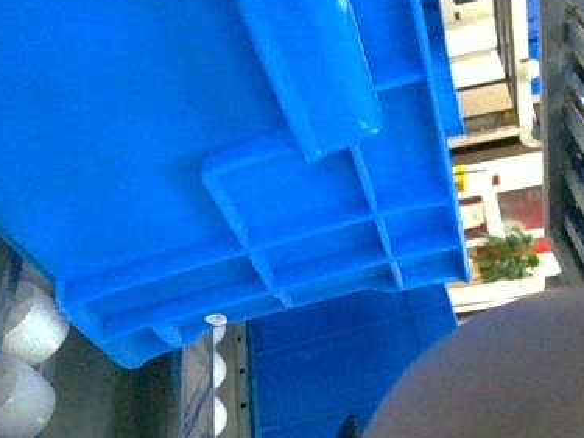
Q: Depth estimate for pixel (x=234, y=257), please. Give it in inches. Digits only.
A: 9.5
Q: Next, the distance between pixel (x=572, y=250) and pixel (x=209, y=307). Give it in inches. Digits only.
A: 49.4
Q: How far is pixel (x=234, y=257) from pixel (x=27, y=192), in inches? Digits only.
A: 2.9
Q: So is pixel (x=44, y=192) further from the camera than 16 inches, would you say? (yes/no)
A: no
